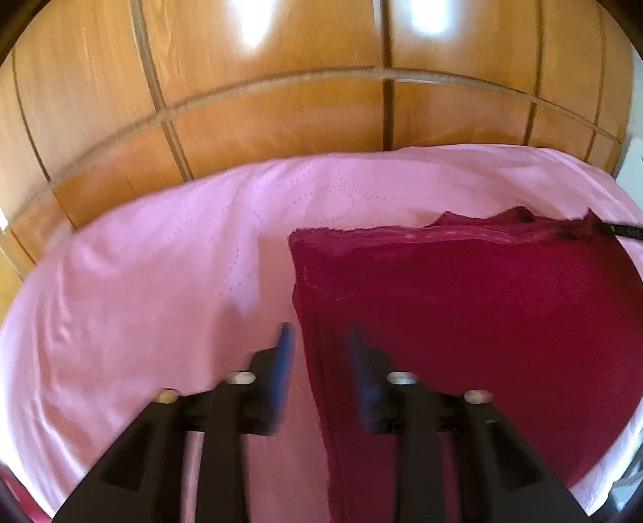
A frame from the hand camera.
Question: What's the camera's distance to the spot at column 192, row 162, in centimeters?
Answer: 39.9 cm

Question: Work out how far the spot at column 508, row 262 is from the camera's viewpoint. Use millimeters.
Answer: 161 mm

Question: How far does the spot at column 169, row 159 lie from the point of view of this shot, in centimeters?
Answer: 38.1 cm

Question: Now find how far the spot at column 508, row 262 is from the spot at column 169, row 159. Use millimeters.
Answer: 520 mm

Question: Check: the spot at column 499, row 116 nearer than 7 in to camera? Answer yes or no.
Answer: no

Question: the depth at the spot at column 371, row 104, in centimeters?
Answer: 37.4 cm

